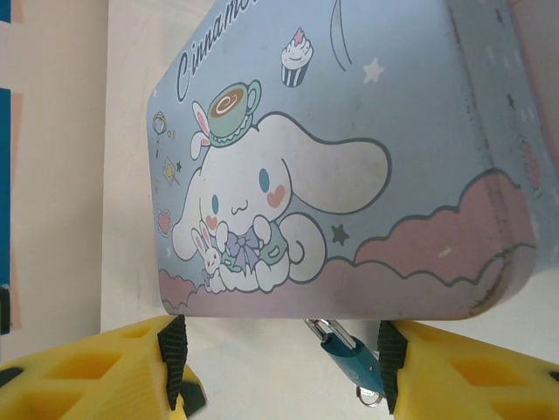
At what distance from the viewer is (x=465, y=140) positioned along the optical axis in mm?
66

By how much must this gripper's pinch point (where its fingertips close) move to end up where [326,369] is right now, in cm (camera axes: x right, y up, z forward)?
(2.7, -5.8, 10.2)

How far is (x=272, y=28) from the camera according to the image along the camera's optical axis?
0.11 meters

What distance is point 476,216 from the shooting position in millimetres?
65

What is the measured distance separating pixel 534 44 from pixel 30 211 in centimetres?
71.2

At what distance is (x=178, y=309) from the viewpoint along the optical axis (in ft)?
0.55

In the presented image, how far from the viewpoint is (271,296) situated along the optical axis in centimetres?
11.2

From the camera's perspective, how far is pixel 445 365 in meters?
0.07

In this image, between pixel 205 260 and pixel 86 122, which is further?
pixel 86 122

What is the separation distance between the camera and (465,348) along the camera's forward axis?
0.07 meters

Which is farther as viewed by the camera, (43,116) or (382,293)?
(43,116)

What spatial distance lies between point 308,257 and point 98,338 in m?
0.06

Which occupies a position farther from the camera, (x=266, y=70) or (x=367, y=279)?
(x=266, y=70)

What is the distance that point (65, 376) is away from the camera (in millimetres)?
66

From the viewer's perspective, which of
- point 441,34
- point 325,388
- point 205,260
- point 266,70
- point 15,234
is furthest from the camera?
point 15,234

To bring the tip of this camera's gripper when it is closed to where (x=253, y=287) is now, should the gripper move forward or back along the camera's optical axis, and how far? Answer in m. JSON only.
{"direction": "forward", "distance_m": 0.026}

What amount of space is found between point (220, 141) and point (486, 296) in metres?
0.10

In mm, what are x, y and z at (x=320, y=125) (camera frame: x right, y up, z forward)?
(12, 23, 95)

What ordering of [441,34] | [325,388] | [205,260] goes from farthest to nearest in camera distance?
1. [325,388]
2. [205,260]
3. [441,34]

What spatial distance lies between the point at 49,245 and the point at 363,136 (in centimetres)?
69.4

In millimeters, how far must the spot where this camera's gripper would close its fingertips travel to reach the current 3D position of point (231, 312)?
42

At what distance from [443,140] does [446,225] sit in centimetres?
1.7

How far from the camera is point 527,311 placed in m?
0.12

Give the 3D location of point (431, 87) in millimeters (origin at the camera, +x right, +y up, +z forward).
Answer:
(32, 25, 71)

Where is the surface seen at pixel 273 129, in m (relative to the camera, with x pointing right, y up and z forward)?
(-0.001, 0.025, 0.111)

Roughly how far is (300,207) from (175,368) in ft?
0.18

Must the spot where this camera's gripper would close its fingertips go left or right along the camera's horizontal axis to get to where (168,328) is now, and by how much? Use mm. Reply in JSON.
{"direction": "left", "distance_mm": 28}
